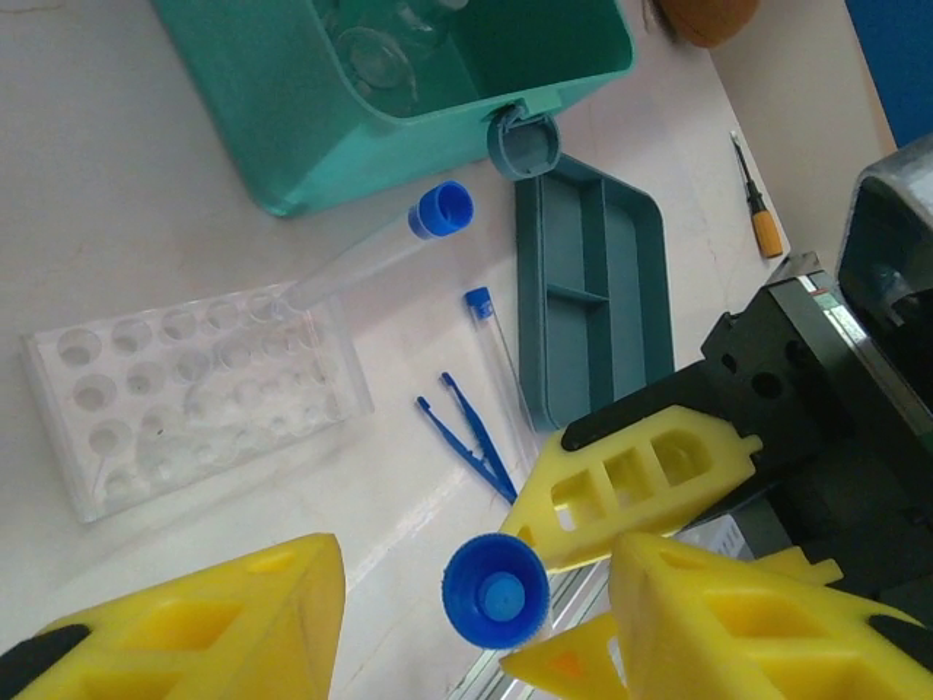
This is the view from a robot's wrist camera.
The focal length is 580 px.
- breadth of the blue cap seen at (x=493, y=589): 17 millimetres
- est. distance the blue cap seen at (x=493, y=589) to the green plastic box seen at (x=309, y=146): 216 millimetres
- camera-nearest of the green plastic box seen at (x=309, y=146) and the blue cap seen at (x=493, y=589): the blue cap
